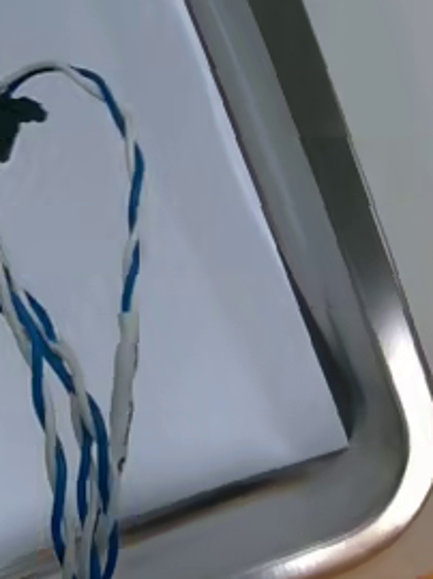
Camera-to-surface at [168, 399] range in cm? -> 25.4 centimetres
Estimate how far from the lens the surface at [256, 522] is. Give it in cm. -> 25.2 centimetres
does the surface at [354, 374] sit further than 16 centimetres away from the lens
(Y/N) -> Y
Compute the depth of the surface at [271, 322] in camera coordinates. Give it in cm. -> 25.3 centimetres
